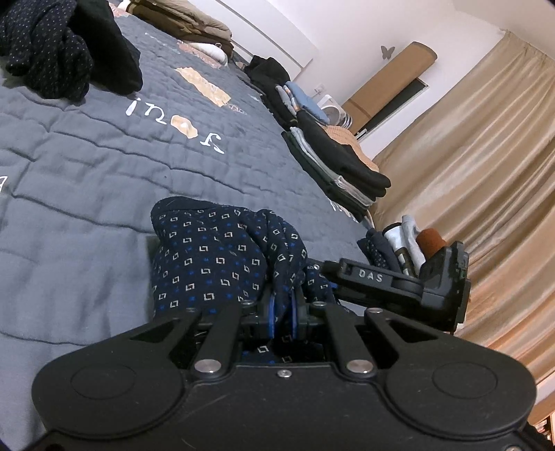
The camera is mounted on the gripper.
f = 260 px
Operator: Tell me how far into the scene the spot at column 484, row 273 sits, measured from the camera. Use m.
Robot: Estimated at 1.024 m.
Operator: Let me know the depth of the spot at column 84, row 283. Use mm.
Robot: Somewhere near 133 mm.
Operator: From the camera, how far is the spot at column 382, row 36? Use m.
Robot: The depth is 1.548 m.
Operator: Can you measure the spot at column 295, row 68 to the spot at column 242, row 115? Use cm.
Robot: Roughly 115.7 cm in a straight line.
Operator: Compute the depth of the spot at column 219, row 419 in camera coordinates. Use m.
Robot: It's about 0.041 m away.
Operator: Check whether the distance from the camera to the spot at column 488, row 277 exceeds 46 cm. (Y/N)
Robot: Y
